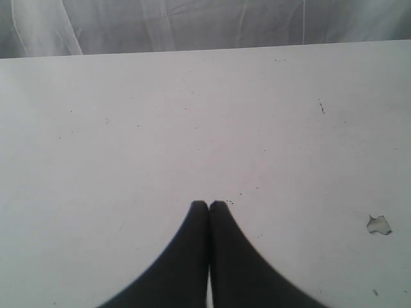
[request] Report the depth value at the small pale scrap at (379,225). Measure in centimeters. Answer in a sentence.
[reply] The small pale scrap at (379,225) lies at roughly 29.9 centimeters from the camera.
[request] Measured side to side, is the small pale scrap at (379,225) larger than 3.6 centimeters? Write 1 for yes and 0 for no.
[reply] 0
